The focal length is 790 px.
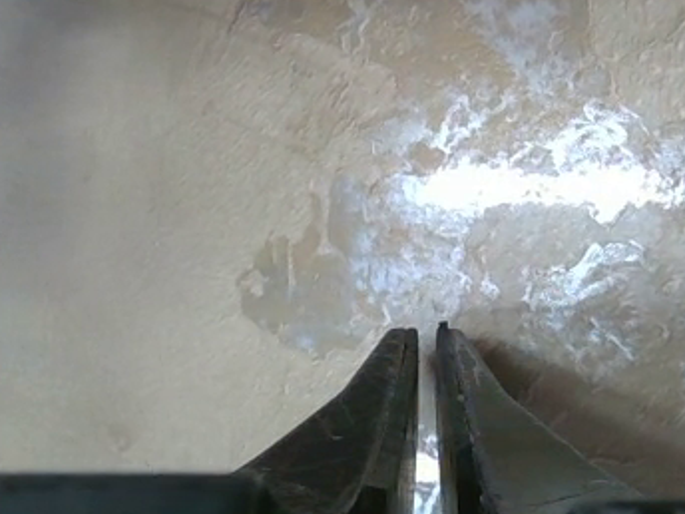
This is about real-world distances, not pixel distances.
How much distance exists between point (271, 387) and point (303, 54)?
0.076 meters

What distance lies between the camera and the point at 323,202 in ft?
0.571

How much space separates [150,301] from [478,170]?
9.9 cm

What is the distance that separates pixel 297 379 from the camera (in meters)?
0.175

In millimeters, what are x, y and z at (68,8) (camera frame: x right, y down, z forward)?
(-80, -73, 240)

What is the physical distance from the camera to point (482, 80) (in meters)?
0.151

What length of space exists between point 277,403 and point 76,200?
0.094m

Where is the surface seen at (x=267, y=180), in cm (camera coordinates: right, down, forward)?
(-1.7, -1.8, 18.5)

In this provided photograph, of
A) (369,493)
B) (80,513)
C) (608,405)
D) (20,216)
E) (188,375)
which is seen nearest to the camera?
(80,513)

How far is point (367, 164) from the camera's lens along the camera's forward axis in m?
0.167

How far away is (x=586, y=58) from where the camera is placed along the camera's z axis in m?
0.138

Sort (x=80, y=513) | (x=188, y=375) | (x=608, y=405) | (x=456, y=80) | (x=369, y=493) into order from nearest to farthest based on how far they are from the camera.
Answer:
(x=80, y=513), (x=369, y=493), (x=608, y=405), (x=456, y=80), (x=188, y=375)

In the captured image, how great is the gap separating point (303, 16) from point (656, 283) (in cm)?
10.1

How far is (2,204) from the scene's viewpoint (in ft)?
0.835

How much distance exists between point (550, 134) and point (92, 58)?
144 millimetres

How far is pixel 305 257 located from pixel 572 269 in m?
0.063

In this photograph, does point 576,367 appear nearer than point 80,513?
No

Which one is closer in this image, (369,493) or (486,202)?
(369,493)

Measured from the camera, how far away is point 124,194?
21.7 centimetres

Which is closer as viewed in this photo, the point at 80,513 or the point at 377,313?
the point at 80,513

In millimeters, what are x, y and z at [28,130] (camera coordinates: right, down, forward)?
(-94, -38, 248)

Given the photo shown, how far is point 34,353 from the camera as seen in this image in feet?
0.782

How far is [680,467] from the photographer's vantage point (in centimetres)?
12.3
